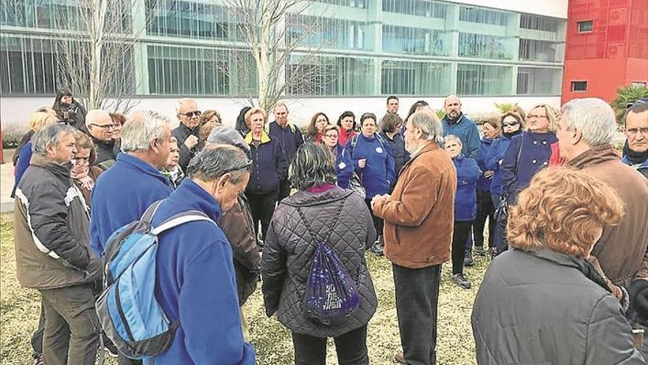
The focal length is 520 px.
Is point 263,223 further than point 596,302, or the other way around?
point 263,223

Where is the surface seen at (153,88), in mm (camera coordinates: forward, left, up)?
(18188, 5963, 3271)

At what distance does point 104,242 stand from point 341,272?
1.31 m

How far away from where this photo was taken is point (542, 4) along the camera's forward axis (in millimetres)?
33719

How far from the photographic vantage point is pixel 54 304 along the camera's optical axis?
328 centimetres

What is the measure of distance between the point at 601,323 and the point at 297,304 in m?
1.70

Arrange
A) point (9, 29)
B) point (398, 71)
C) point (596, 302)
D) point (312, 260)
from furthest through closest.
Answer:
point (398, 71) > point (9, 29) > point (312, 260) > point (596, 302)

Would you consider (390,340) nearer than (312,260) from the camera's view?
No

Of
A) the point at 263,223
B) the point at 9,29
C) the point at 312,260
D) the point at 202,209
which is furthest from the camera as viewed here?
the point at 9,29

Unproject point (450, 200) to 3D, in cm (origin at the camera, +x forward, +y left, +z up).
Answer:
(354, -86, -12)

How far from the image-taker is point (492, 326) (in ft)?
5.92

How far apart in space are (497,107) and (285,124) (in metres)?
25.9

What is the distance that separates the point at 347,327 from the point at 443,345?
1703 mm

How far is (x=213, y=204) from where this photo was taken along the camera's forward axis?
6.77ft

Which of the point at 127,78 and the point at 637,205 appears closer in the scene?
the point at 637,205

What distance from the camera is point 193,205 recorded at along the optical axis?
6.59 ft

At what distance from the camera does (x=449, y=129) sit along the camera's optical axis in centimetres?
663

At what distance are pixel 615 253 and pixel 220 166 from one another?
1.72m

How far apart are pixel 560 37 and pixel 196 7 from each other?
26.9 meters

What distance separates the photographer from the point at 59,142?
3.17 m

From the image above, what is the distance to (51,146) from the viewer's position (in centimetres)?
316

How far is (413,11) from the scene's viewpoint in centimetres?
2697

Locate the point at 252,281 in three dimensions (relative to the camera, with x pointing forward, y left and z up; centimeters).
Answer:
(300, 41, -57)
